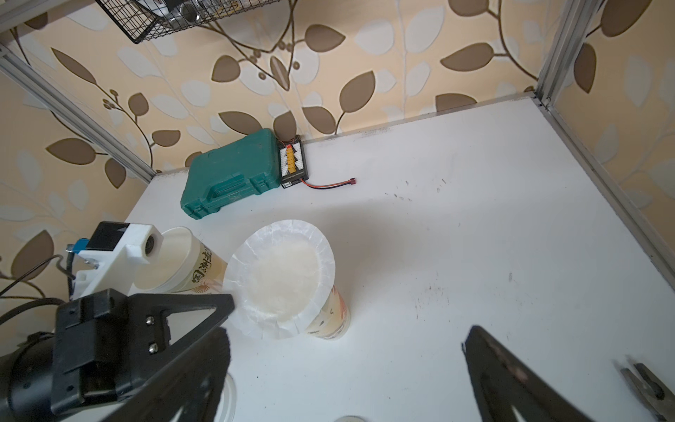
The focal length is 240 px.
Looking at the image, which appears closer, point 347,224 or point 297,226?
point 297,226

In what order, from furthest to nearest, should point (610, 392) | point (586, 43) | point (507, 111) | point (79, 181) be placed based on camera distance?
point (79, 181)
point (507, 111)
point (586, 43)
point (610, 392)

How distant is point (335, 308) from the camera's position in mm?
295

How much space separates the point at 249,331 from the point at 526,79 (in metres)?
0.726

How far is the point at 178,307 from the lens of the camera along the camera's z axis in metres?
0.228

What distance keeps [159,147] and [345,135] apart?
591mm

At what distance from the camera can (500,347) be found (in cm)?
8.2

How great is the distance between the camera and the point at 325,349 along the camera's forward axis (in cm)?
36.4

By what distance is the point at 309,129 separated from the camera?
672 millimetres

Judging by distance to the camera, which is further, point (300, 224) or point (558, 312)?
point (558, 312)

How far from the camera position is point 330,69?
55.2cm

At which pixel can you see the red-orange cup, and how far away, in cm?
(206, 264), 34.2 cm

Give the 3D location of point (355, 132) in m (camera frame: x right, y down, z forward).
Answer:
(0.035, -0.192, 0.657)

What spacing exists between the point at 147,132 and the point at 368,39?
2.245ft

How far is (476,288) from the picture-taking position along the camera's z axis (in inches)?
13.97

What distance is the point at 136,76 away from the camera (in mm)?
585

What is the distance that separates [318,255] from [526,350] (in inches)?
11.40

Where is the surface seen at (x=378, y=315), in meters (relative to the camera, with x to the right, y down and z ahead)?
(0.055, 0.159, 0.371)
